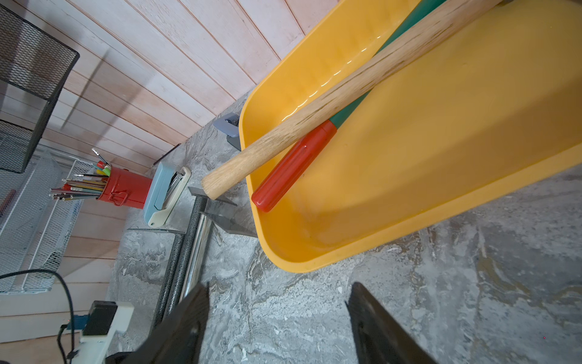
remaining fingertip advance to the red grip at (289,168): 5.1 inches
